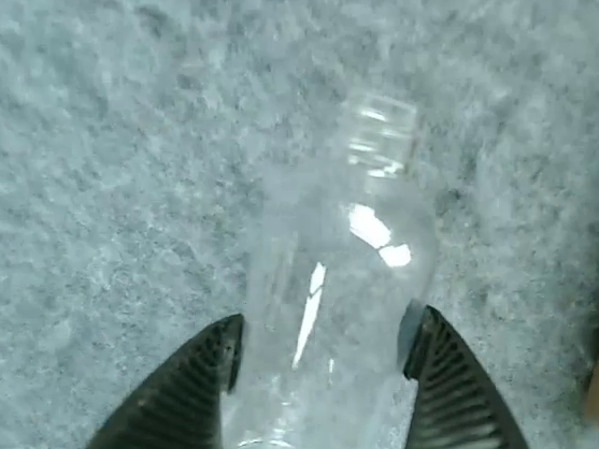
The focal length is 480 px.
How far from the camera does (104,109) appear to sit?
156mm

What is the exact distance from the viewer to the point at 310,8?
5.99 inches

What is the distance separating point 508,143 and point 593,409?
0.104m

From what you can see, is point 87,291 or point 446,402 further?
point 87,291

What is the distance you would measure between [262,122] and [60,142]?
0.206 ft

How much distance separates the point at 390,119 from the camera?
15.9 cm

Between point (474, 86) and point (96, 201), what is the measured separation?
12.8 centimetres

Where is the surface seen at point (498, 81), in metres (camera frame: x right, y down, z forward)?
(0.065, -0.047, 0.157)

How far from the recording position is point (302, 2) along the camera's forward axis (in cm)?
15.2

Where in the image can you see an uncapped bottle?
(337, 257)

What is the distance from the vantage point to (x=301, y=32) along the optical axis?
0.154 m

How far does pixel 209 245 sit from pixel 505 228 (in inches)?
4.04

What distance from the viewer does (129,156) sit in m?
0.158

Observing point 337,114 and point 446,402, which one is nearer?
point 446,402

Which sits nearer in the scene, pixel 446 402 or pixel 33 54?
pixel 446 402

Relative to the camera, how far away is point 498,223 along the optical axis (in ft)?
0.544

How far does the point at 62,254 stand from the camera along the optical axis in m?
0.163

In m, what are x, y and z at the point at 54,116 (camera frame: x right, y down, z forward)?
(-0.075, -0.033, 0.156)
